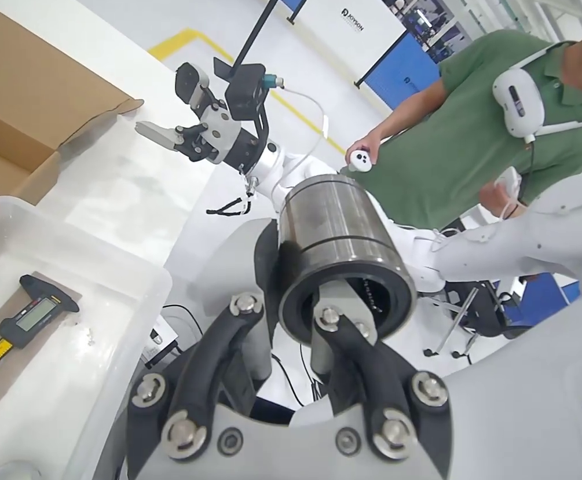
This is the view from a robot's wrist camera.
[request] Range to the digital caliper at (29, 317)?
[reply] Maybe 30.1 centimetres.
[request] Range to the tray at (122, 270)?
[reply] Maybe 36.8 centimetres.
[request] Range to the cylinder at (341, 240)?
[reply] Maybe 11.0 centimetres.
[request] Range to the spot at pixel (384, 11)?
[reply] Maybe 393.0 centimetres.
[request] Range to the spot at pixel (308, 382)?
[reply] Maybe 97.1 centimetres.
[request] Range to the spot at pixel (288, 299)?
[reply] Maybe 11.0 centimetres.
